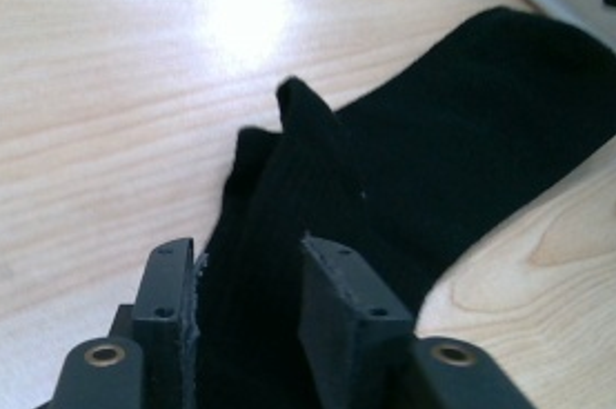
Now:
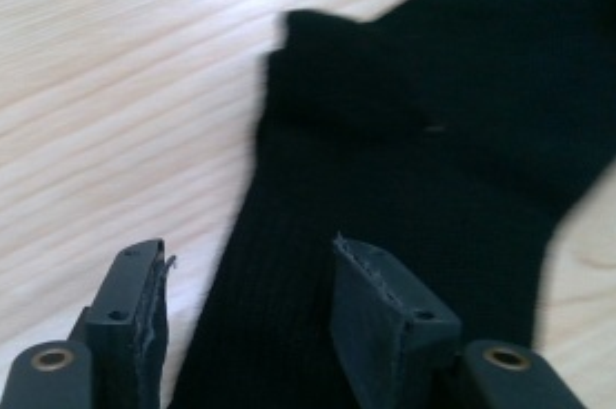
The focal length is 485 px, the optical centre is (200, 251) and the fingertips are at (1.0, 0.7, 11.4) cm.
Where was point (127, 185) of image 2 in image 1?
[130, 206]
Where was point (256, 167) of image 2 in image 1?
[223, 208]
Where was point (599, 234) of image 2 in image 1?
[469, 287]
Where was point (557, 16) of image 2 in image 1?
[455, 132]
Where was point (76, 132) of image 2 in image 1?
[92, 160]
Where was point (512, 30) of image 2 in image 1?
[425, 136]
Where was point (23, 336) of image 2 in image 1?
[35, 308]
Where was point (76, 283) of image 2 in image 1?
[81, 273]
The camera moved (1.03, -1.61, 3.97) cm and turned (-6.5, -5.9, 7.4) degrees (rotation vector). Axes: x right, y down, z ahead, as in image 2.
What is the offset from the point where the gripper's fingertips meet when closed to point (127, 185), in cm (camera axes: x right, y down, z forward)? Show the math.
Same point in image 1: (130, 206)
Lens distortion: small
Without the rotation = (130, 206) rotated by (6.5, 5.9, -7.4) degrees = (171, 157)
Parallax in x = 171 − 127 = 44 px
Pixels from centre = 171 − 200 = -29 px
Depth = (focal length × move right − pixels from centre × move ahead) / parallax = (485 × 1.03 − (-29) × 3.97) / 44 = (499.55 − (-115.13)) / 44 = 614.68 / 44 = 14.0 cm
Right of the camera = (x − centre x) × depth / focal length = (127 − 200) × 14.0 / 485 = -2.1 cm
Down from the camera = (y − centre y) × depth / focal length = (185 − 251) × 14.0 / 485 = -1.9 cm
Offset = (right, down, depth) − fingertips = (-2.1, -1.9, 14.0) − (1.0, 0.7, 11.4) = (-3.1, -2.6, 2.6) cm
Between the fingers? no
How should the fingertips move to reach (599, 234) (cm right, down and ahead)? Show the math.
Same point in image 1: (469, 287)
Lens distortion: small
Without the rotation = (469, 287) rotated by (6.5, 5.9, -7.4) degrees = (538, 192)
Parallax in x = 538 − 599 = -61 px
Pixels from centre = 538 − 200 = 338 px
Depth = (focal length × move right − pixels from centre × move ahead) / parallax = (485 × 1.03 − 338 × 3.97) / (-61) = (499.55 − 1341.86) / (-61) = -842.31 / (-61) = 13.8 cm
Right of the camera = (x − centre x) × depth / focal length = (599 − 200) × 13.8 / 485 = 11.4 cm
Down from the camera = (y − centre y) × depth / focal length = (234 − 251) × 13.8 / 485 = -0.5 cm
Offset = (right, down, depth) − fingertips = (11.4, -0.5, 13.8) − (1.0, 0.7, 11.4) = (10.4, -1.2, 2.4) cm
Between the fingers? no
